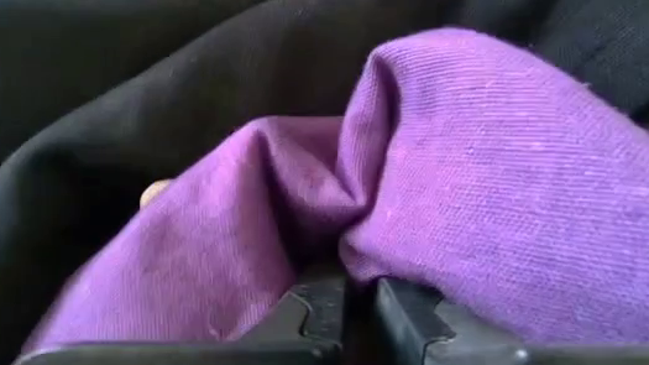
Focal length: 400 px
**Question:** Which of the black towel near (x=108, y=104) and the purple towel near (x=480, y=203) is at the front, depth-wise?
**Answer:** The purple towel.

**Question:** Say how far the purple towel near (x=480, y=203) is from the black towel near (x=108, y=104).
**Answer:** ~10.2 centimetres.

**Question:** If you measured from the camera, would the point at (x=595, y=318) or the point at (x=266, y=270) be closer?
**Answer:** The point at (x=595, y=318).

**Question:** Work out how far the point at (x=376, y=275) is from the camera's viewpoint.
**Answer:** ~8.4 centimetres.

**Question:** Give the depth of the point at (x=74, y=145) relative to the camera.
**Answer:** ~10.9 centimetres.

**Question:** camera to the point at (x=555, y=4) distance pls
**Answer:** ~13.0 centimetres.

